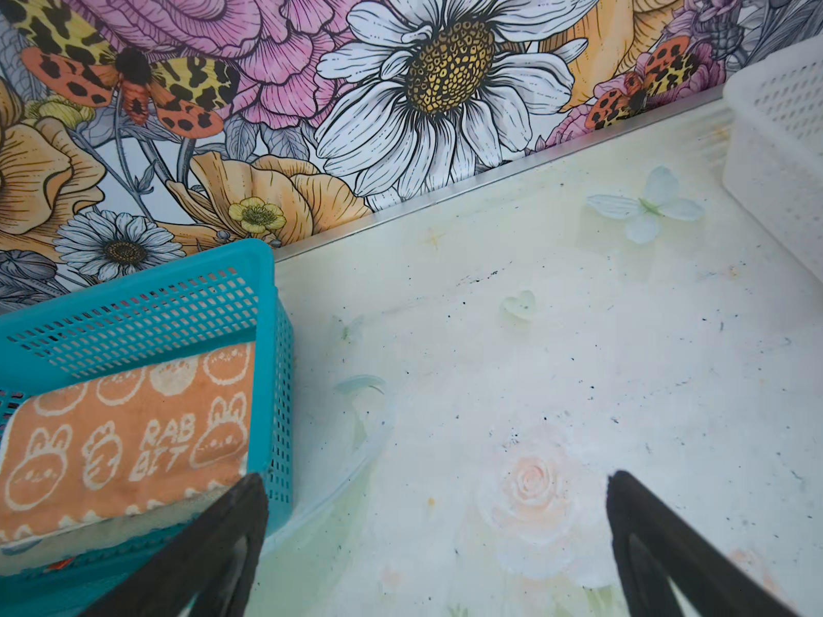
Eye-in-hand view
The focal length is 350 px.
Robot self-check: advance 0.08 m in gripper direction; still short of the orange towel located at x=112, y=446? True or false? True.
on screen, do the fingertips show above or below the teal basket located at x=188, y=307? In the image, the fingertips are below the teal basket located at x=188, y=307.
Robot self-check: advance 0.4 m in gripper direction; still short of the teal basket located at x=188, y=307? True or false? False.
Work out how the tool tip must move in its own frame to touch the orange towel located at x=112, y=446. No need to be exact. The gripper should go 30 cm left, 17 cm down and 17 cm forward.
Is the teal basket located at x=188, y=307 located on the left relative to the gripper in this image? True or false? True.
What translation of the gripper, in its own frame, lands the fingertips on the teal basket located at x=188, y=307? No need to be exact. The hand-frame displacement from the fingertips to the teal basket located at x=188, y=307 is 26 cm left, 9 cm down and 27 cm forward.
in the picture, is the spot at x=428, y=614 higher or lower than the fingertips In the picture, the spot at x=428, y=614 appears lower than the fingertips.
